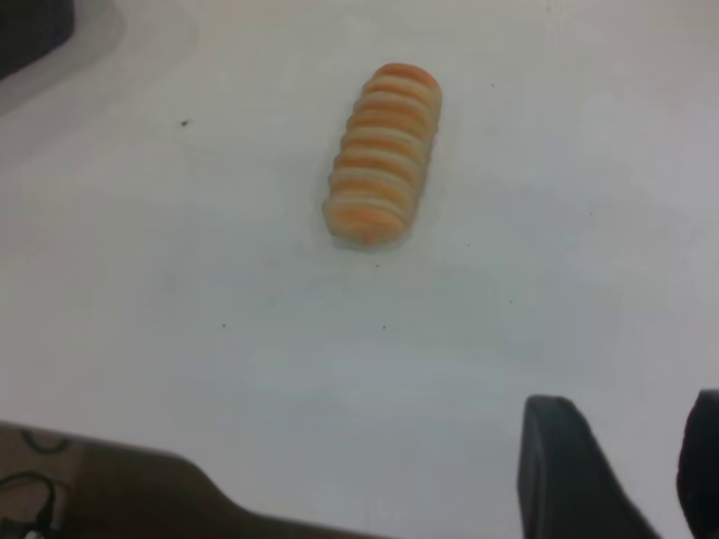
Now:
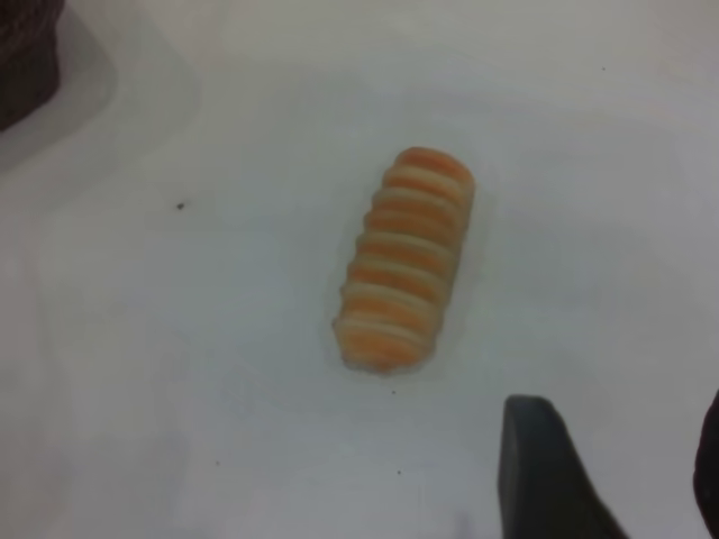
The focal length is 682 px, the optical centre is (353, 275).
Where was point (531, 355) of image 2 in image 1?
[496, 232]
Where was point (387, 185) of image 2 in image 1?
[366, 93]
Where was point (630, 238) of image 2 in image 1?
[577, 139]
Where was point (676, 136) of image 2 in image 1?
[613, 58]
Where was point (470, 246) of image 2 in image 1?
[440, 149]
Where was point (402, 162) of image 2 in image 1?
[380, 73]
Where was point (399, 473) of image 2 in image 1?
[385, 328]
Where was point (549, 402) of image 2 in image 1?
[513, 268]
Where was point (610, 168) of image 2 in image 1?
[558, 85]
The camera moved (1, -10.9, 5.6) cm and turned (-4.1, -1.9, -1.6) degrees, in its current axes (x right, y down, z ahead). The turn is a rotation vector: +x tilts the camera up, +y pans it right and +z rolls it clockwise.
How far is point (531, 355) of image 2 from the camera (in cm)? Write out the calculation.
In image 1: (496, 232)
Lens distortion: small
Without the rotation = (496, 232) rotated by (4.1, 1.9, 1.6) degrees = (523, 187)
Parallax in y = 187 − 355 = -168 px
Pixels from centre = 187 − 275 = -88 px
Depth = (focal length × move down − pixels from centre × move ahead) ÷ parallax = (682 × (-10.9) − (-88) × 5.6) ÷ (-168) = (-7433.8 − (-492.8)) ÷ (-168) = -6941 ÷ (-168) = 41.3 cm
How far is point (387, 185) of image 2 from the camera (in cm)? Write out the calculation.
In image 1: (366, 93)
Lens distortion: small
Without the rotation = (366, 93) rotated by (4.1, 1.9, 1.6) degrees = (395, 40)
Parallax in y = 40 − 185 = -145 px
Pixels from centre = 40 − 275 = -235 px
Depth = (focal length × move down − pixels from centre × move ahead) ÷ parallax = (682 × (-10.9) − (-235) × 5.6) ÷ (-145) = (-7433.8 − (-1316)) ÷ (-145) = -6117.8 ÷ (-145) = 42.2 cm
